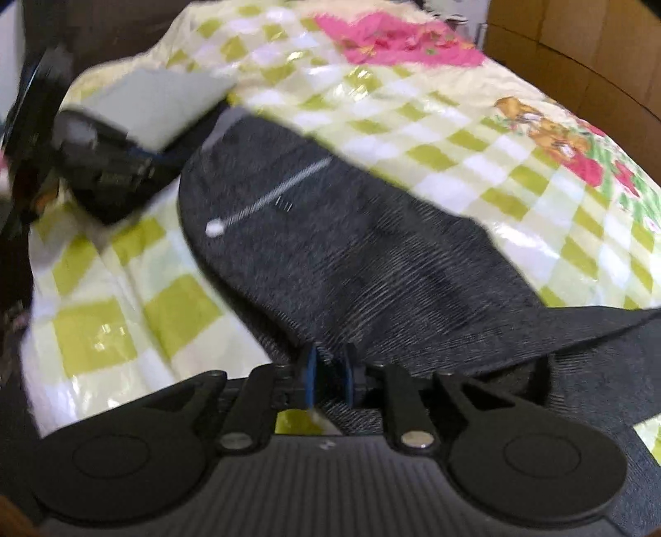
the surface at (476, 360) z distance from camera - 0.172 m
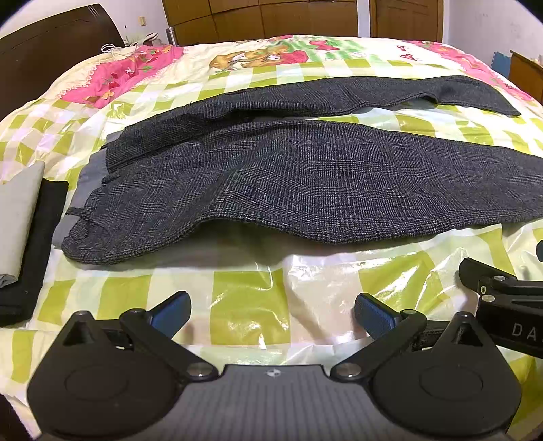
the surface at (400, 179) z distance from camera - 0.243 m
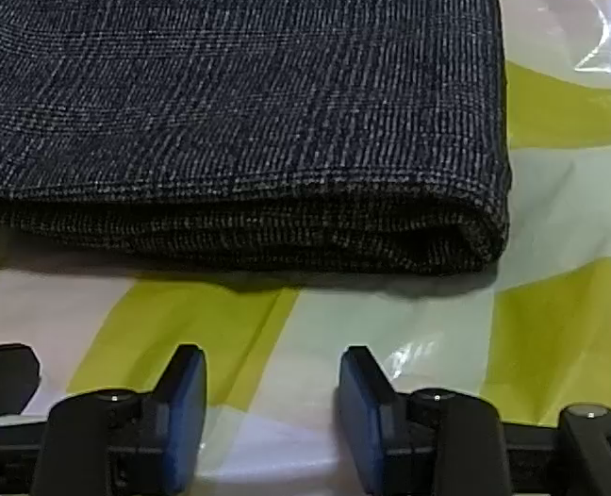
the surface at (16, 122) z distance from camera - 0.240 m
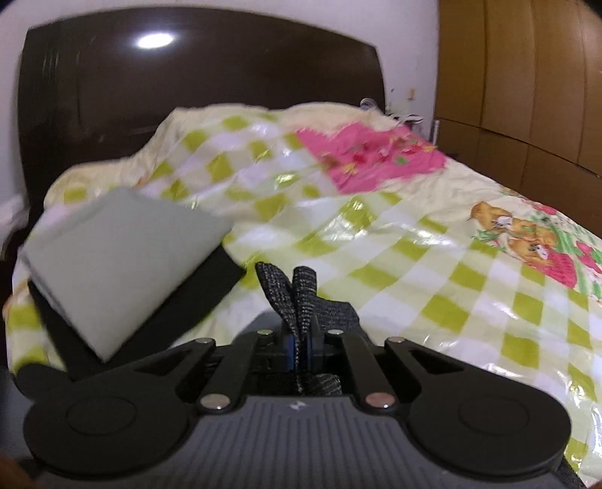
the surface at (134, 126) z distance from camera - 0.627 m
